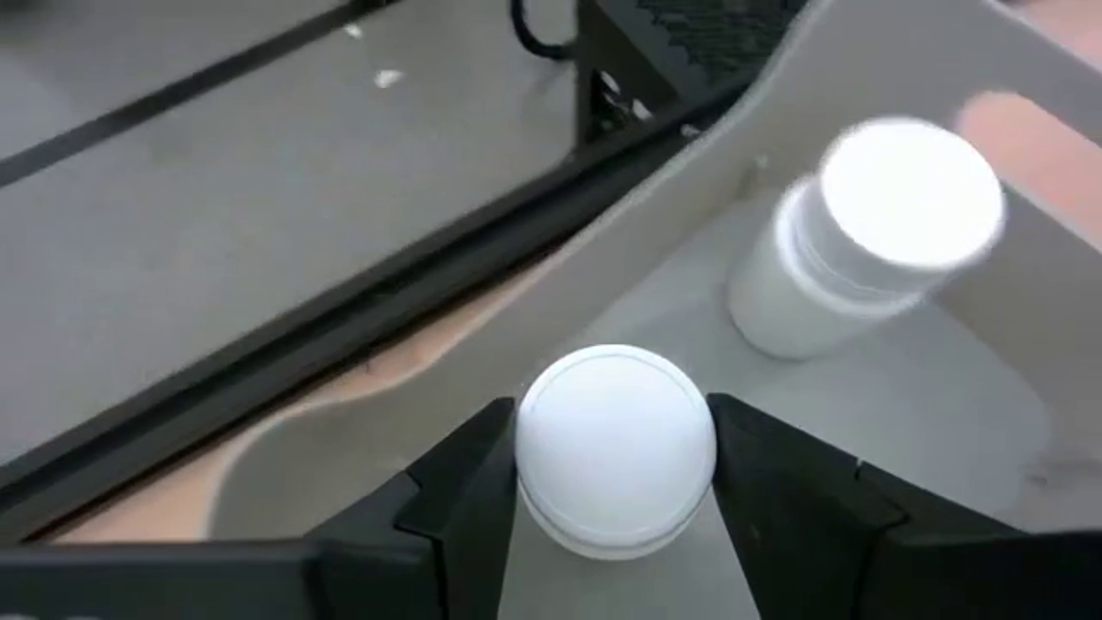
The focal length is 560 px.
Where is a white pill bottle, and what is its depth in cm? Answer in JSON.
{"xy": [615, 452], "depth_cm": 10.2}
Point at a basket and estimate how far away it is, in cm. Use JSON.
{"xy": [965, 396], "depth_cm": 17.2}
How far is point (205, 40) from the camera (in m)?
1.312
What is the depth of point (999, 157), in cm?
20.2
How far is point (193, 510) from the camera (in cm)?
16.9
